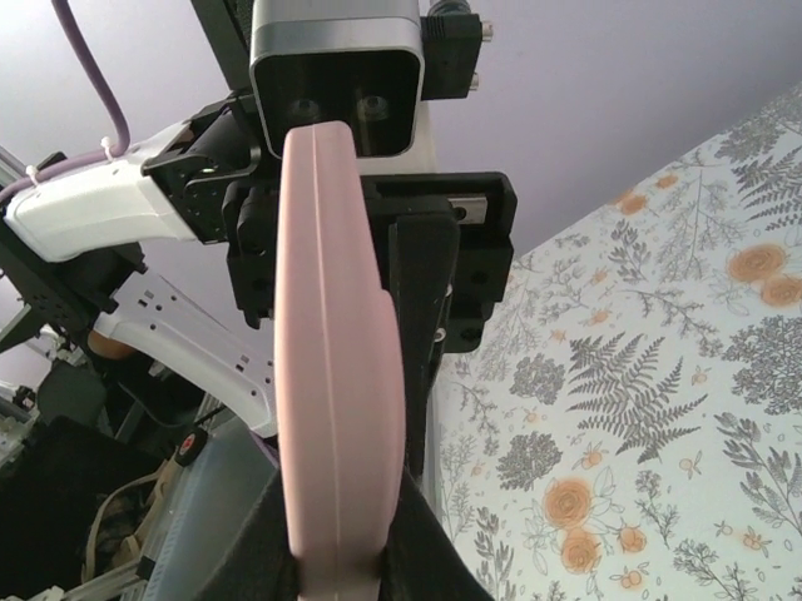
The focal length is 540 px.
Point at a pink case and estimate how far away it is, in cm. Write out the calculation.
Location: (340, 385)
Endpoints: (274, 366), (399, 358)
Span in pixels = sqrt((399 - 274)**2 + (366 - 358)**2) = 125 px
True span ~ 1.5 cm
Depth = focal length * true span / span in pixels = 540 * 1.5 / 125 = 6.5 cm
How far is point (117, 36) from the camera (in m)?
0.639
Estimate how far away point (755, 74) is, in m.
0.586
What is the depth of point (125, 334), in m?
0.472
